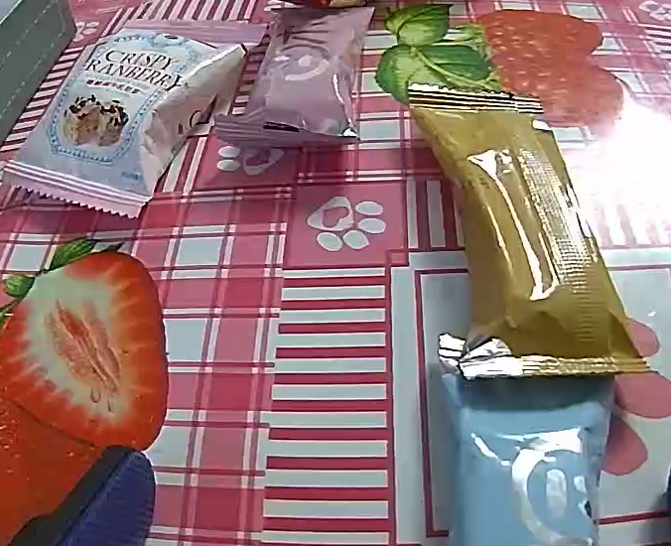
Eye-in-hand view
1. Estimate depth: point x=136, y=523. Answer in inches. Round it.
4 inches
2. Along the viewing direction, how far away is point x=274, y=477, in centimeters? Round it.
11 centimeters
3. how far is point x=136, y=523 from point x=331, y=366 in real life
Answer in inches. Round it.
2 inches
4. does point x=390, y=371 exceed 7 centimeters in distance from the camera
yes
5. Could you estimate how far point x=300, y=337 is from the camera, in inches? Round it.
5 inches
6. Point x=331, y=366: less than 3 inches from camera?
no
